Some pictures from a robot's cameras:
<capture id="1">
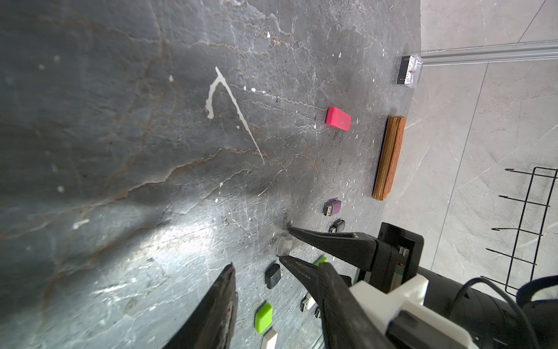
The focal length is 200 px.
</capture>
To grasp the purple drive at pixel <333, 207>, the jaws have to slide right.
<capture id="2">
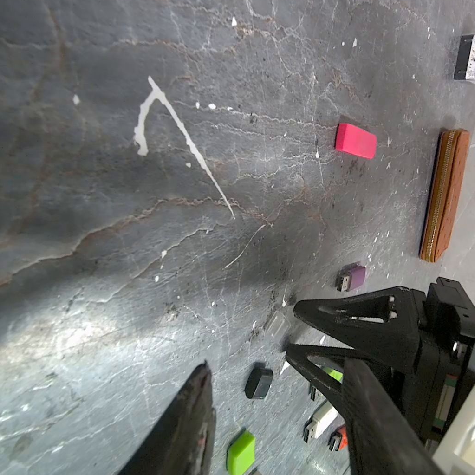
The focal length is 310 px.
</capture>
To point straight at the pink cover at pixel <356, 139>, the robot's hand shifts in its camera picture up.
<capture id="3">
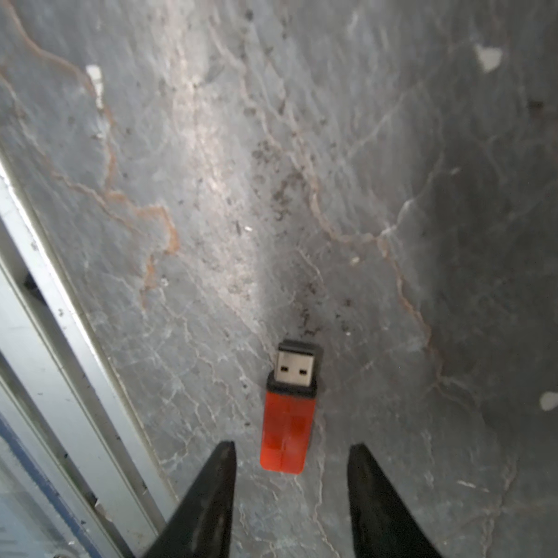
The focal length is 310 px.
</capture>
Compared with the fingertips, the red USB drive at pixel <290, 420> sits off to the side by 0.003 m left.
